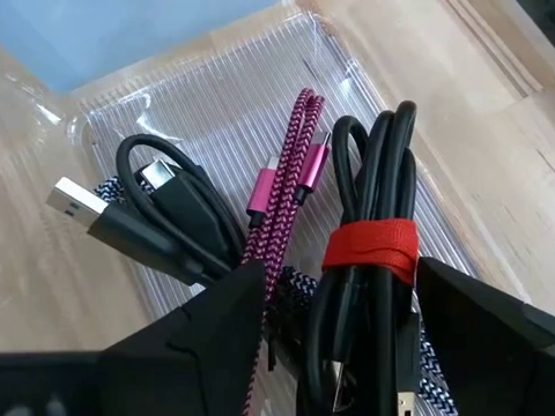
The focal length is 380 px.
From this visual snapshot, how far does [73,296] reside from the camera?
5.49 inches

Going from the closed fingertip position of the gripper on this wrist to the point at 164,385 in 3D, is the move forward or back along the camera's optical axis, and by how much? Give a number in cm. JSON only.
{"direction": "back", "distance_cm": 5.9}

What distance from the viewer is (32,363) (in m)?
0.036

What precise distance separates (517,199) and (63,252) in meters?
0.172

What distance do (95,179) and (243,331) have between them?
0.096m

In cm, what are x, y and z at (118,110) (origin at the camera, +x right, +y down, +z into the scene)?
(-6.3, -3.9, 15.4)

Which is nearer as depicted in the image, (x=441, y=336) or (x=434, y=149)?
(x=441, y=336)

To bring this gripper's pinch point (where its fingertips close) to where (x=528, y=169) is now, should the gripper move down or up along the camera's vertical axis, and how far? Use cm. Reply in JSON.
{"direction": "up", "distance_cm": 3.3}

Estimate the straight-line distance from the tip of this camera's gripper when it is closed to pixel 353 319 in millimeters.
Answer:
14

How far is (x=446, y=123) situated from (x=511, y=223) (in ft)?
0.153

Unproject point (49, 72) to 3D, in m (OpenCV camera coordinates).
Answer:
(-0.091, -0.054, 0.156)

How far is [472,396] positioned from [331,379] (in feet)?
0.119

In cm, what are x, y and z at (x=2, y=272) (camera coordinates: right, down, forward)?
(-9.8, 2.3, 14.2)

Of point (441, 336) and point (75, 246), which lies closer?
point (441, 336)

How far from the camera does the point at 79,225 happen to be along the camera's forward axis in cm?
14.4

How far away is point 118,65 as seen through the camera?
0.156 meters

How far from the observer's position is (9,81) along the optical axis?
0.511ft

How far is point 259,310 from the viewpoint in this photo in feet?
0.314

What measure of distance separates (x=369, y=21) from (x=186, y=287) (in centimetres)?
13.3

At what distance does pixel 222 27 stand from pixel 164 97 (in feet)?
0.128

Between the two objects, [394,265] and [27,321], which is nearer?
[394,265]

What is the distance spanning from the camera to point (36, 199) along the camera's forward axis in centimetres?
14.7

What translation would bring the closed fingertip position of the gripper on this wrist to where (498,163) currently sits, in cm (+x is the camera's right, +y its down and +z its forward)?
(6.7, -3.6, 3.2)

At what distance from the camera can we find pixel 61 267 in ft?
0.464

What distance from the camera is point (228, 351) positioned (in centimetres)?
7.3
